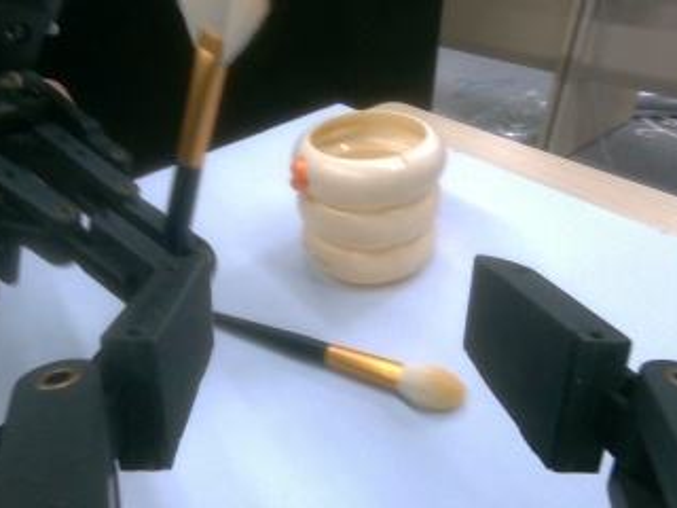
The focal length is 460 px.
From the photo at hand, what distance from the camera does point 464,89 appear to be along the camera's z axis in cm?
222.9

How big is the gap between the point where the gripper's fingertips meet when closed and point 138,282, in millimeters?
66

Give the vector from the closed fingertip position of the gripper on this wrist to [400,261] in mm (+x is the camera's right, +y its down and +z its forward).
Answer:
(44, -4, 211)

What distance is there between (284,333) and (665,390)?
244 millimetres

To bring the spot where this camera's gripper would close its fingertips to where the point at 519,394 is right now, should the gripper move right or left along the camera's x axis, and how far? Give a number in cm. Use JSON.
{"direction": "right", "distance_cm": 3.4}

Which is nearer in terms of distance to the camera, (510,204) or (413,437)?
(413,437)

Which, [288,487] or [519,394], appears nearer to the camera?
[519,394]

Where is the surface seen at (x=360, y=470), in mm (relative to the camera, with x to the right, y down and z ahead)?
(11, 110, 233)

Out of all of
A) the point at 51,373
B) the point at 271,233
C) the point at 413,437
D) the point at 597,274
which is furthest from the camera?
the point at 271,233

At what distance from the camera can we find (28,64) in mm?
167

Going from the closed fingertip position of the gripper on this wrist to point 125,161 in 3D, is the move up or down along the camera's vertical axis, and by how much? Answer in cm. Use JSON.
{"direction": "up", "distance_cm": 4.4}

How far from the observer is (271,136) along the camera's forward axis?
540mm

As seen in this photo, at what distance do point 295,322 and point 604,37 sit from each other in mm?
1482

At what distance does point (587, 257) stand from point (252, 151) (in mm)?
342

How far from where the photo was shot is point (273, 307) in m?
0.323

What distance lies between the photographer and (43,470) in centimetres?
4.6

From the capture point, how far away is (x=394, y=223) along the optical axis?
30.2 centimetres

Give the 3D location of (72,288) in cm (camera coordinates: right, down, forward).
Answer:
(-20.9, 2.8, 34.3)

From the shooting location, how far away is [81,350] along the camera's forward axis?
296 mm

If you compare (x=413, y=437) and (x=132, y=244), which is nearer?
(x=132, y=244)

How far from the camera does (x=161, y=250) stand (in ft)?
0.462

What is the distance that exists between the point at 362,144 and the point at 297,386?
0.185 metres

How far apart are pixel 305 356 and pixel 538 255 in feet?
0.640

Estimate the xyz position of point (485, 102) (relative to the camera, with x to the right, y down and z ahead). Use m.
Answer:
(0.642, -0.668, 2.089)

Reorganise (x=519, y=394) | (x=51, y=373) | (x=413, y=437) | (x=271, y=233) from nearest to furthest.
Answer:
1. (x=51, y=373)
2. (x=519, y=394)
3. (x=413, y=437)
4. (x=271, y=233)

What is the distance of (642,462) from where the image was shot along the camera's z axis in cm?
6.7

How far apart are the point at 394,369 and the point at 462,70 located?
2415mm
